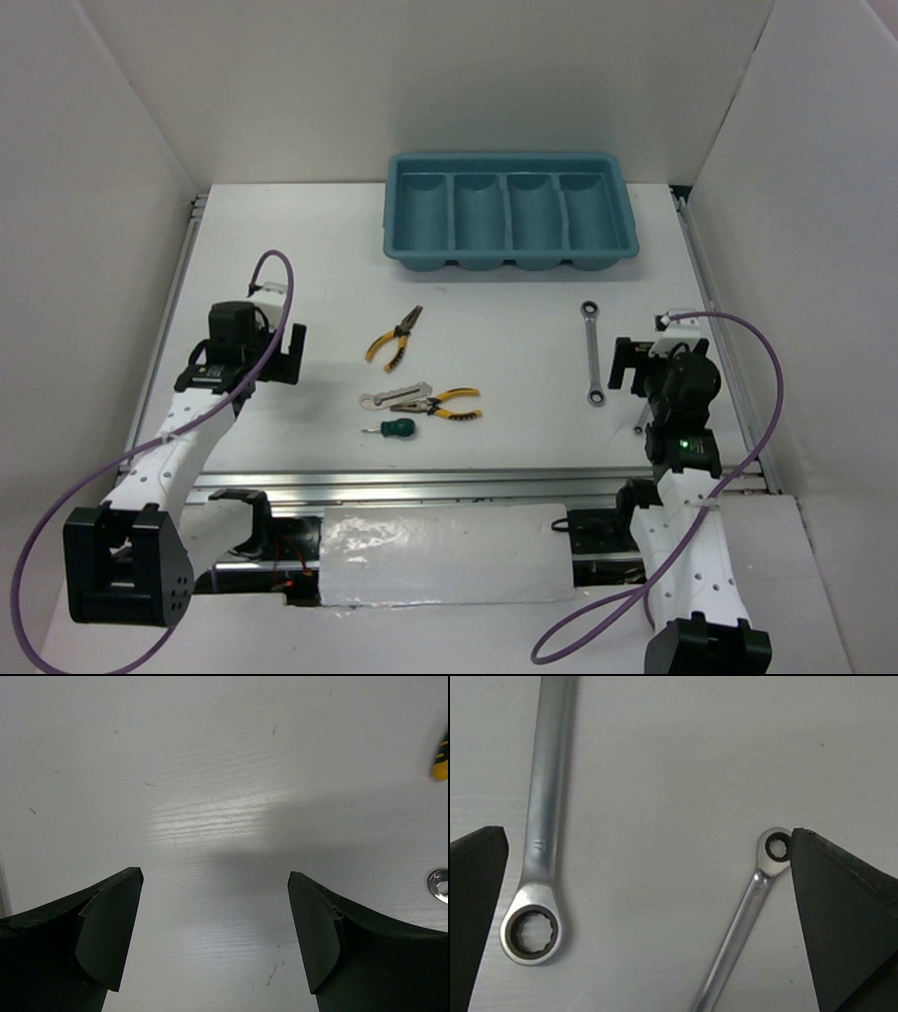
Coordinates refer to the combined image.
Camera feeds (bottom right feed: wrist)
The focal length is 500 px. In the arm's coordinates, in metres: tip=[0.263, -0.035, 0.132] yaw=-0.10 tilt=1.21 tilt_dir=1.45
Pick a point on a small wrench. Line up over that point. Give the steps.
Small wrench: at (731, 965)
Spot straight below the gripper: (645, 890)
Error right in the image ~ 0.044 m
Error up in the image ~ -0.038 m
Image right, in the arm's axes = (cos(yaw), sin(yaw)) = (cos(-0.10), sin(-0.10)) = (0.995, -0.100)
Image up, in the arm's axes = (-sin(yaw), cos(yaw)) = (0.100, 0.995)
Move = error right * image right + error up * image up = 0.044 * (0.995, -0.100) + (-0.038) * (0.100, 0.995) = (0.040, -0.042) m
Goal = tip + move = (0.263, -0.035) + (0.040, -0.042) = (0.303, -0.077) m
Distance to move = sqrt(0.040**2 + (-0.042)**2) = 0.058 m
Lined up before the move (within 0.02 m)? 0.058 >= 0.02, so no
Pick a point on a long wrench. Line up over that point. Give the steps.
Long wrench: at (549, 768)
Spot straight below the gripper: (645, 890)
Error right in the image ~ -0.054 m
Error up in the image ~ 0.065 m
Image right, in the arm's axes = (cos(yaw), sin(yaw)) = (cos(-0.10), sin(-0.10)) = (0.995, -0.100)
Image up, in the arm's axes = (-sin(yaw), cos(yaw)) = (0.100, 0.995)
Move = error right * image right + error up * image up = -0.054 * (0.995, -0.100) + 0.065 * (0.100, 0.995) = (-0.047, 0.070) m
Goal = tip + move = (0.263, -0.035) + (-0.047, 0.070) = (0.216, 0.035) m
Distance to move = sqrt((-0.047)**2 + 0.070**2) = 0.084 m
Lined up before the move (within 0.02 m)? 0.084 >= 0.02, so no
